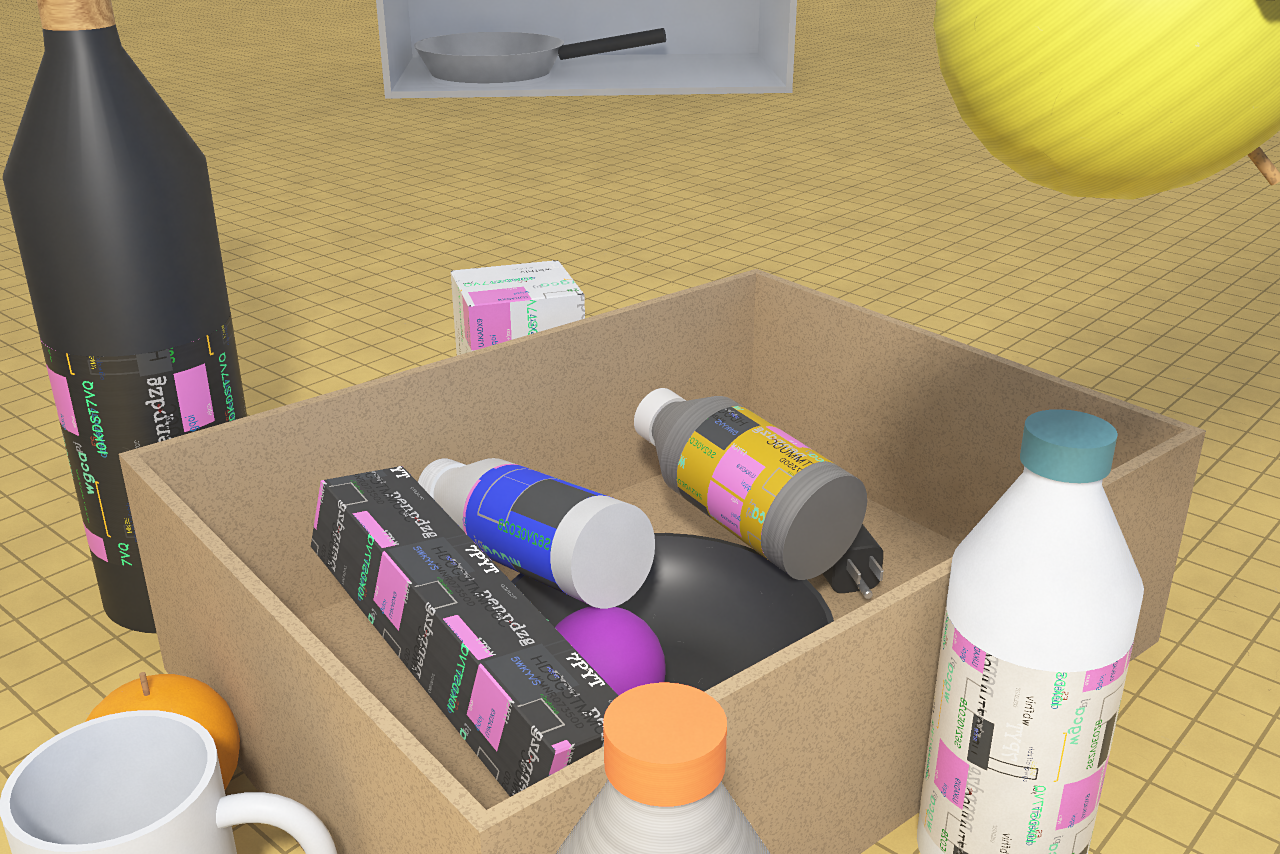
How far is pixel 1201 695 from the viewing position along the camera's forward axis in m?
0.588

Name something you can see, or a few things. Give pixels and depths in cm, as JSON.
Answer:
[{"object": "box", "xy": [461, 627], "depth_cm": 48.4}]

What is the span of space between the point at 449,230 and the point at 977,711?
925 mm

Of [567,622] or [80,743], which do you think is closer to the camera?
[80,743]

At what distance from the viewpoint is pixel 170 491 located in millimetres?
524

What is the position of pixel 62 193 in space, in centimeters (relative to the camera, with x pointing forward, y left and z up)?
(53.2, 25.0, 10.1)

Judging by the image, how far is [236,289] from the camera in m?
1.101

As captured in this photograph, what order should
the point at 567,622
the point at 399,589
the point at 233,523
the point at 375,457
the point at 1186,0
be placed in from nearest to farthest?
the point at 1186,0 → the point at 399,589 → the point at 567,622 → the point at 233,523 → the point at 375,457

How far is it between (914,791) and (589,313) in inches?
24.03

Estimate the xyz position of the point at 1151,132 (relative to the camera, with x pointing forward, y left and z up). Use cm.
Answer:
(20.6, -8.6, 4.9)

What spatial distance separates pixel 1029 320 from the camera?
3.375ft

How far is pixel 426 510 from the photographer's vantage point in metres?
0.547

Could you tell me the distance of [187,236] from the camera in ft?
1.857

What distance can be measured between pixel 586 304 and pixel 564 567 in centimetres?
55.8

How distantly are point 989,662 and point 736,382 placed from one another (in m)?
0.387

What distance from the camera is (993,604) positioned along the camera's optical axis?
1.389 feet

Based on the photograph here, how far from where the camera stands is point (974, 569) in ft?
1.420

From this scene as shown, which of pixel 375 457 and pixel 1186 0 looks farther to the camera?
pixel 375 457
